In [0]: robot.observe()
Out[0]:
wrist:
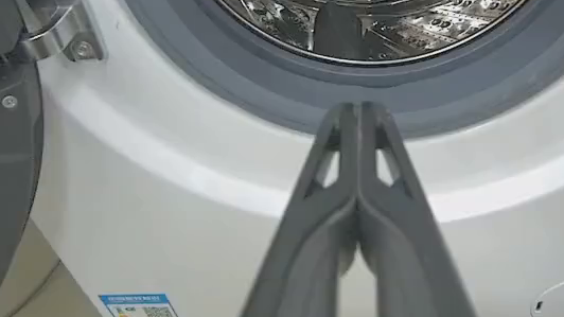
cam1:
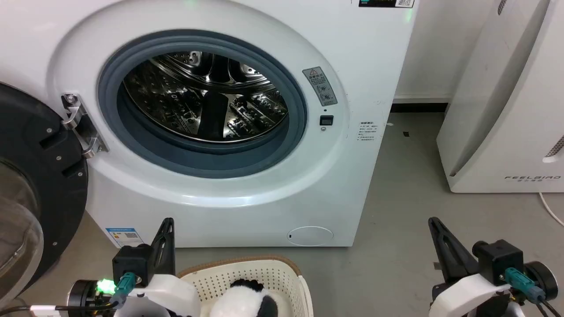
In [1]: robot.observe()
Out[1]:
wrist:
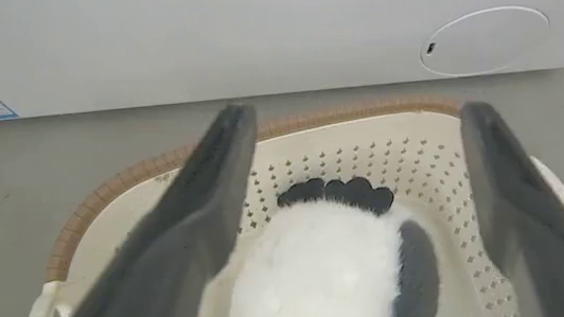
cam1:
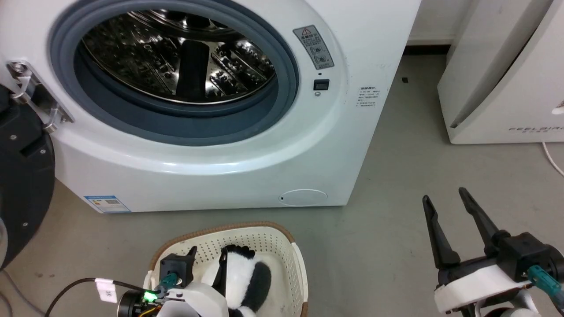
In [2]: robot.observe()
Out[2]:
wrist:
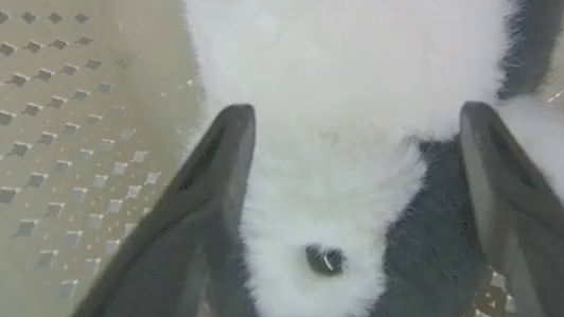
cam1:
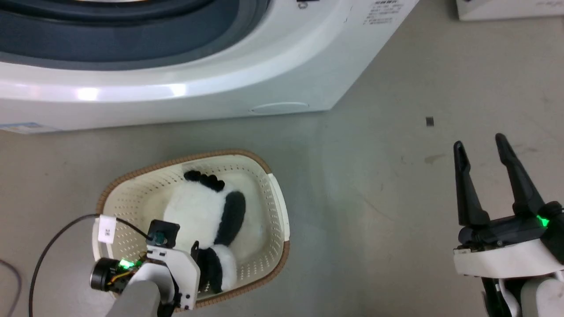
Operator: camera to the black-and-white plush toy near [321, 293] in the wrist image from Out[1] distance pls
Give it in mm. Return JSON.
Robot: {"result_mm": 333}
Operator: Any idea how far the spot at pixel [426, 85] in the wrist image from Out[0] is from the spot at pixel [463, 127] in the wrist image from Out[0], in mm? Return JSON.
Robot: {"result_mm": 47}
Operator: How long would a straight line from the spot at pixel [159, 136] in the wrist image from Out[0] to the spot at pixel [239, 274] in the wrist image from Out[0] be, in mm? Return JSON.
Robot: {"result_mm": 163}
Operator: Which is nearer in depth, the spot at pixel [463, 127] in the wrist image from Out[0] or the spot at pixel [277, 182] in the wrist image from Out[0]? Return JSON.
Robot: {"result": "spot at pixel [463, 127] in the wrist image from Out[0]"}
